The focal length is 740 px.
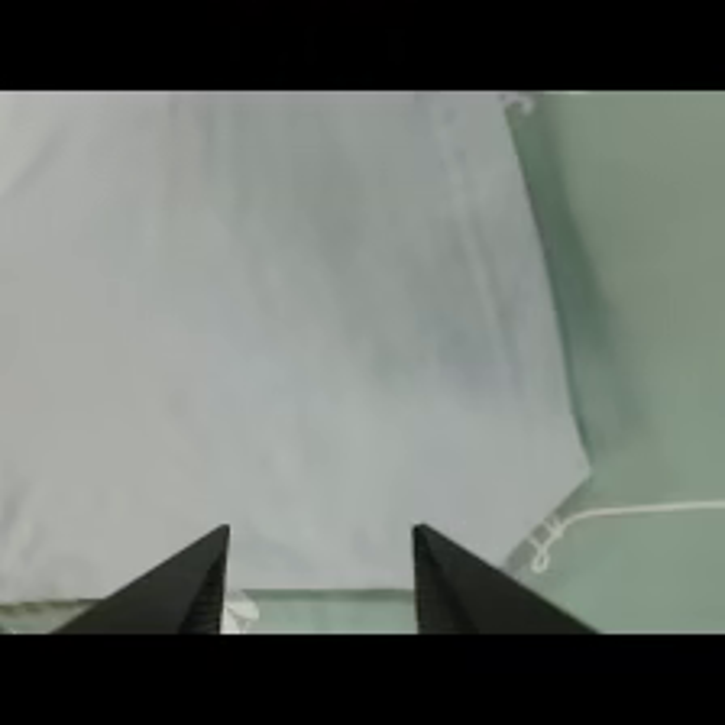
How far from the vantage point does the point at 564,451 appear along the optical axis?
22.0cm

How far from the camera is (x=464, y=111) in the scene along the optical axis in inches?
8.26

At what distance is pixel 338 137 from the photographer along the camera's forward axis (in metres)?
0.235

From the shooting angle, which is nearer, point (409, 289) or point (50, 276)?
point (409, 289)

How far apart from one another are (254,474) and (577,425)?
0.431 ft

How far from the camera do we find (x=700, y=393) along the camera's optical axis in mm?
194

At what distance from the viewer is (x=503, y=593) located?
149 mm

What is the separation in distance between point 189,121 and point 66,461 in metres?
0.170

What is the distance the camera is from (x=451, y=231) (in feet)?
0.726

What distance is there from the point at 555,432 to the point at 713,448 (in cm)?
4.1

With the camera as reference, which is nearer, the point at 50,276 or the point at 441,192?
the point at 441,192

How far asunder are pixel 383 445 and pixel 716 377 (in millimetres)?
105

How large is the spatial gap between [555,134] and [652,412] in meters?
0.079

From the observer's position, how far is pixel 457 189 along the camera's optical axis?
0.217 m

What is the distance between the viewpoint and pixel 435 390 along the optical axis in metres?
0.239

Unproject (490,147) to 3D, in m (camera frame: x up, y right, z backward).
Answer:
(0.072, 0.049, -0.208)

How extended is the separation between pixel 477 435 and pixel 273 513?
98 millimetres

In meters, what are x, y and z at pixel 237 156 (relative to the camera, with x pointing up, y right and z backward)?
(0.086, -0.027, -0.259)

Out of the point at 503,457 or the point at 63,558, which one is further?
the point at 63,558

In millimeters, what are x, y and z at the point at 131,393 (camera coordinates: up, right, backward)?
(4, -81, -327)

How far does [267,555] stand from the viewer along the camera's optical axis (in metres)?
0.305
